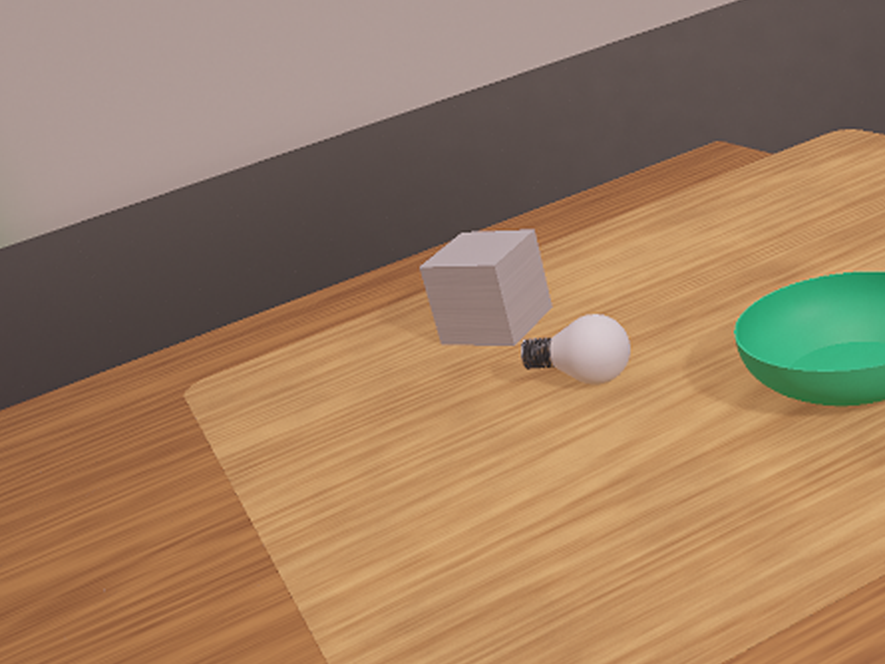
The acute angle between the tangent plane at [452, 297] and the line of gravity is 0 deg.
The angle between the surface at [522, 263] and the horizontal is 90 deg.
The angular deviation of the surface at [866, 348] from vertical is 88 deg.
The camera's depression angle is 23 deg.
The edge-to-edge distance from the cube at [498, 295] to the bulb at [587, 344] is 47 mm.
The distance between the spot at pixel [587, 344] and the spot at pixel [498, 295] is 93 mm.
